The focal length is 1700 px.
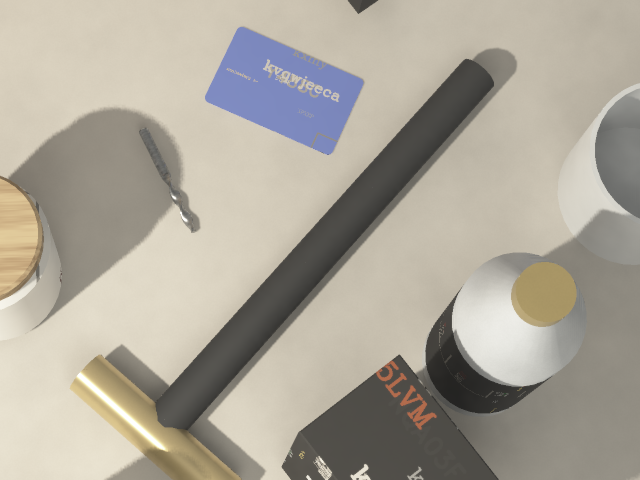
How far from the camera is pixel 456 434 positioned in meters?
0.85

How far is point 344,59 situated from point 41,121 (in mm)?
191

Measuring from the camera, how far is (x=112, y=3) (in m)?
1.06

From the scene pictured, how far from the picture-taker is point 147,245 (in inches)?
40.47

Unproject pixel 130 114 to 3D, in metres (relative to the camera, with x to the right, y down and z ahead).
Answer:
(-0.116, -0.077, 1.046)

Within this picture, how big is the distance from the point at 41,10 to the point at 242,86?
0.438 ft

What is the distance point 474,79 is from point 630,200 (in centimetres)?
12.3

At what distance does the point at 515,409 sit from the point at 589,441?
4.8 centimetres

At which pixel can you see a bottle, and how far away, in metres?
(504,334), 0.861 metres

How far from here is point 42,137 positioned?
1039mm

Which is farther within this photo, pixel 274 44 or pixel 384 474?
pixel 274 44

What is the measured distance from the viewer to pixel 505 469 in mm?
1012

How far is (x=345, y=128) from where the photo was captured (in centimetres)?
105.4

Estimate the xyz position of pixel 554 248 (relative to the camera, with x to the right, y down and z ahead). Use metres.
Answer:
(0.144, 0.005, 1.046)

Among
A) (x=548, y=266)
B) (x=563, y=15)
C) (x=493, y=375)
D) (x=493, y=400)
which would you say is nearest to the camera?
(x=548, y=266)

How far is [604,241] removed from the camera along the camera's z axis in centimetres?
101.8

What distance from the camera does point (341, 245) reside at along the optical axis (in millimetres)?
1014

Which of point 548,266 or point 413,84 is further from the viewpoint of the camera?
point 413,84
